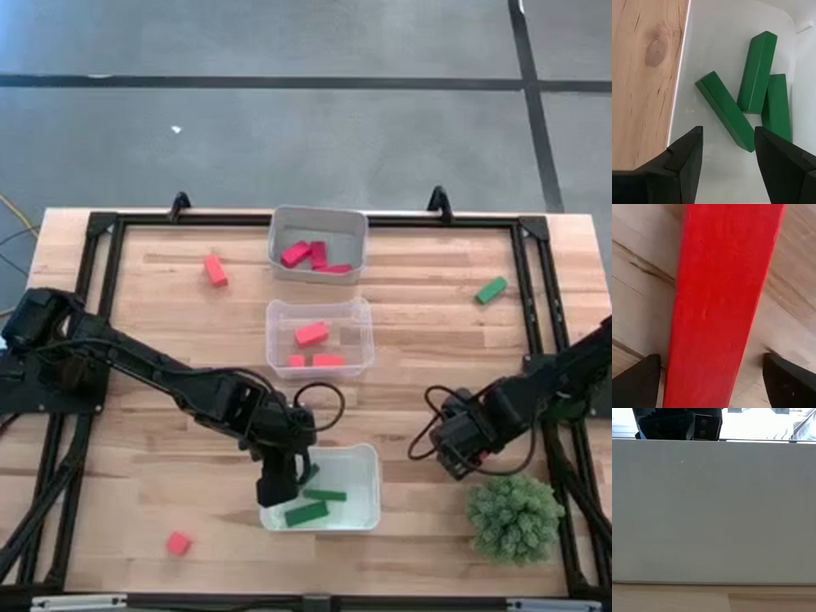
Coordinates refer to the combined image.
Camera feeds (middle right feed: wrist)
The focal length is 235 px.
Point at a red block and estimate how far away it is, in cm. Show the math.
Position in the image: (724, 301)
Edge pixels: (675, 295), (756, 305)
Span in the image = sqrt((756 - 675)^2 + (305 - 295)^2) = 82 px
Real span: about 2.8 cm
Depth = focal length * real span / span in the image = 235 * 2.8 / 82 = 8.0 cm
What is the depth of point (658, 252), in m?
0.09
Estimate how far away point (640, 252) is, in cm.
8.7
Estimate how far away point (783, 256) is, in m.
0.09
